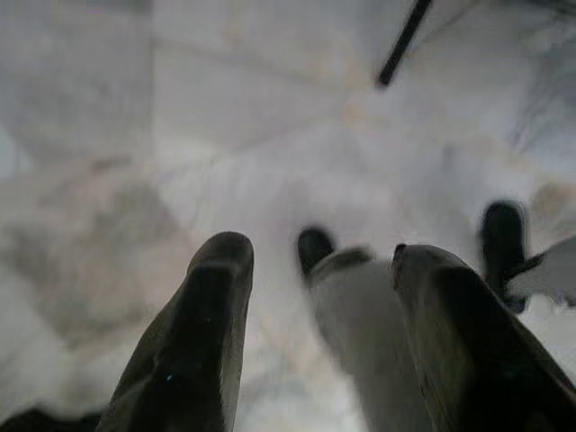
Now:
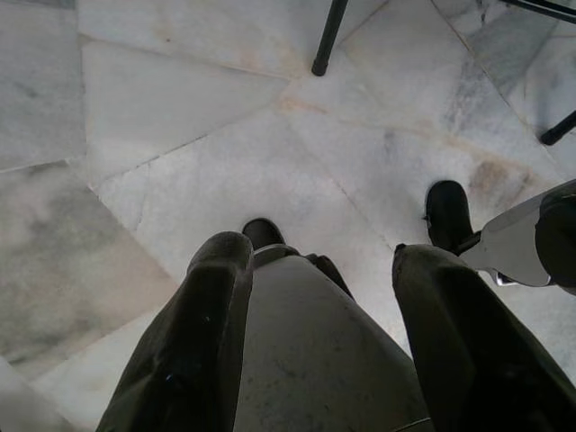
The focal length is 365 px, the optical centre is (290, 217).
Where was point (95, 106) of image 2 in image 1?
[162, 106]
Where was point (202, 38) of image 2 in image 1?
[269, 44]
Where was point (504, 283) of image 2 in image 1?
[572, 313]
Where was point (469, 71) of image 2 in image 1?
[539, 89]
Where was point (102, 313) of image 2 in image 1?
[153, 306]
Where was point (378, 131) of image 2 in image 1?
[439, 146]
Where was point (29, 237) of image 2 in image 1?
[91, 227]
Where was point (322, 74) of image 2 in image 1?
[387, 85]
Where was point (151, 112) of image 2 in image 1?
[215, 115]
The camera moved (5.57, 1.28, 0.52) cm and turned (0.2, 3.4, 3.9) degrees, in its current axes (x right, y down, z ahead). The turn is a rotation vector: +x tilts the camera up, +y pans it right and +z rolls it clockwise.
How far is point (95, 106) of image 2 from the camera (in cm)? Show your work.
Same point in image 1: (162, 106)
Lens distortion: small
With the camera's turn undone = (162, 106) rotated by (-0.2, -3.4, -3.9) degrees = (130, 115)
Shift in x = 130 - 95 = 35 px
Pixels from centre = 130 - 290 = -160 px
Depth = (focal length · move right - pixels from centre · move ahead) / shift = (365 · 5.57 - (-160) · 0.52) / 35 = (2033.05 - (-83.2)) / 35 = 2116.25 / 35 = 60.5 cm
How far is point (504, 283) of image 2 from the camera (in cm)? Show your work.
Same point in image 1: (572, 313)
Lens distortion: small
With the camera's turn undone = (572, 313) rotated by (-0.2, -3.4, -3.9) degrees = (545, 292)
Shift in x = 545 - 504 = 41 px
Pixels from centre = 545 - 290 = 255 px
Depth = (focal length · move right - pixels from centre · move ahead) / shift = (365 · 5.57 - 255 · 0.52) / 41 = (2033.05 - 132.6) / 41 = 1900.45 / 41 = 46.4 cm
